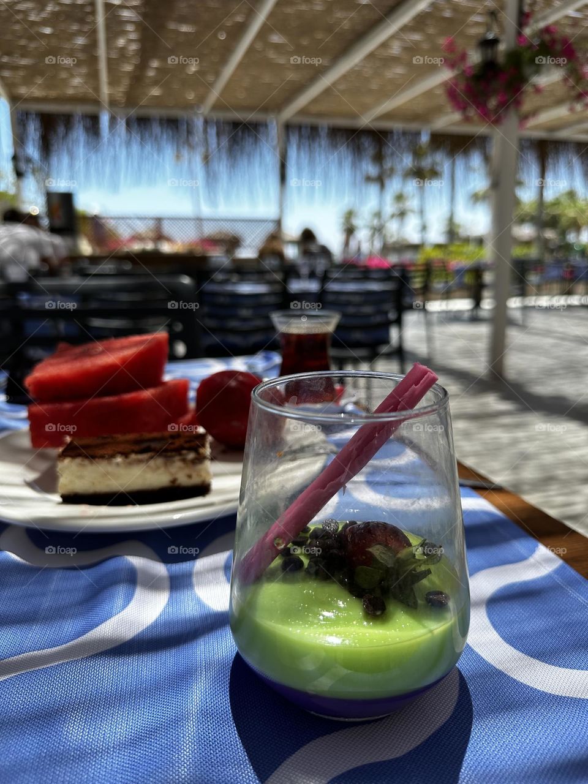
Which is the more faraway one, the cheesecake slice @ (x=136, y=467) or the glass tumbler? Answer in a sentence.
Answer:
The more distant is the cheesecake slice.
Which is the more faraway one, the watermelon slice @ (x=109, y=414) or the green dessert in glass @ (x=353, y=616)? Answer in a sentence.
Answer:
The more distant is the watermelon slice.
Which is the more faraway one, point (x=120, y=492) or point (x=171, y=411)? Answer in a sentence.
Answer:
The more distant is point (x=171, y=411).
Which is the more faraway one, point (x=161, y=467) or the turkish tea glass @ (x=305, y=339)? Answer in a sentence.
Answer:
The more distant is the turkish tea glass @ (x=305, y=339).
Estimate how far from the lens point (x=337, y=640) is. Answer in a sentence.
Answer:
Its depth is about 10.1 in.
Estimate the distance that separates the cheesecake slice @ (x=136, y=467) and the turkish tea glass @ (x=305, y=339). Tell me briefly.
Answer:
Roughly 8.4 in in a straight line.
